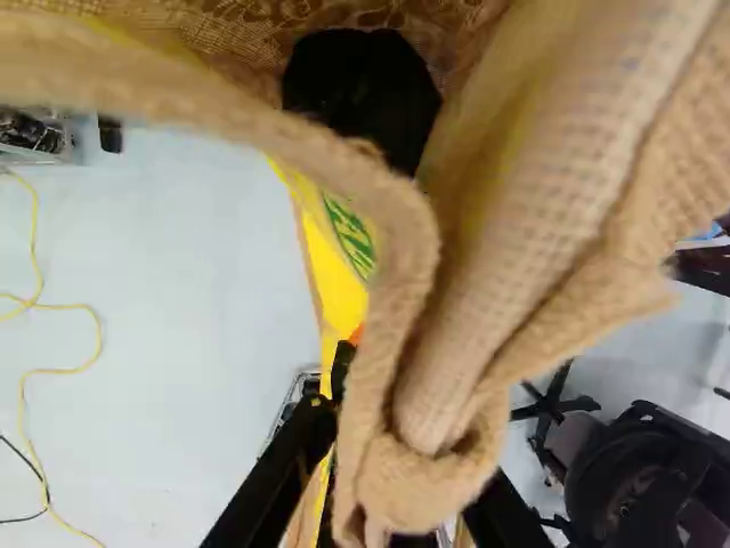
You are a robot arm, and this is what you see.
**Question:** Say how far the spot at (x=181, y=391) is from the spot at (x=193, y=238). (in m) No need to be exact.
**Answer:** About 0.7 meters apart.

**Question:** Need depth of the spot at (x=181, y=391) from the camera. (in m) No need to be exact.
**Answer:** Looks like 1.3 meters.

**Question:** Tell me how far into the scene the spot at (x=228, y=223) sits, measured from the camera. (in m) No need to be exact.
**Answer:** 1.2 meters, roughly.

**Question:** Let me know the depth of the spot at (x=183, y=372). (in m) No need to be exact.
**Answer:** Maybe 1.3 meters.

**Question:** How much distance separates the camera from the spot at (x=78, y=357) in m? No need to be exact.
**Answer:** Maybe 1.2 meters.

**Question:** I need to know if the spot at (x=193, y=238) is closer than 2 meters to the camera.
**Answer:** Yes.

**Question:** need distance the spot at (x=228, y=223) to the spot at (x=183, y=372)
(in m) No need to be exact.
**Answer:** Approximately 0.7 meters.

